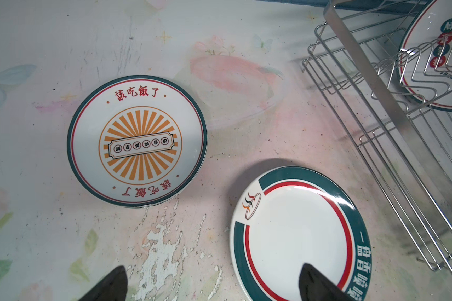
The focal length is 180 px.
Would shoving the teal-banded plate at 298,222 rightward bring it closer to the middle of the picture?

no

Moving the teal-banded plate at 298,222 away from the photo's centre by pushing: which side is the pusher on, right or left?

left

